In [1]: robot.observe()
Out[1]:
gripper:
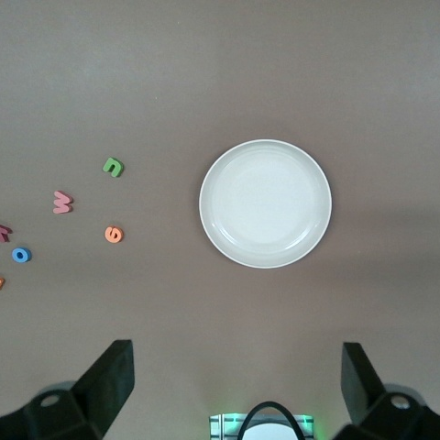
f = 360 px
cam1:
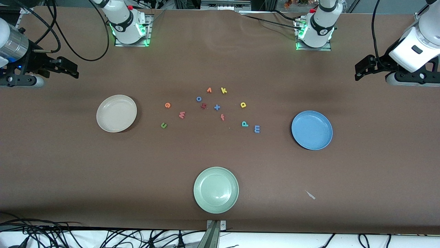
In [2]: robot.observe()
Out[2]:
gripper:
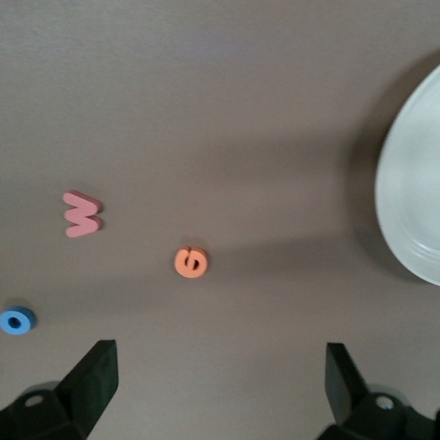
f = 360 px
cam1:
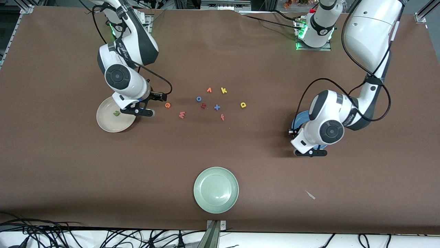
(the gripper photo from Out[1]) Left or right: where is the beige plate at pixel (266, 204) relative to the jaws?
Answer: right
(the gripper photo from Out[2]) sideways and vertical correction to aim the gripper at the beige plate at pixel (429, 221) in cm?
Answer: right by 16.1 cm, up by 4.5 cm
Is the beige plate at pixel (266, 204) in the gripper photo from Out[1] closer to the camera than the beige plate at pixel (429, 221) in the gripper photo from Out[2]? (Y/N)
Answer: N
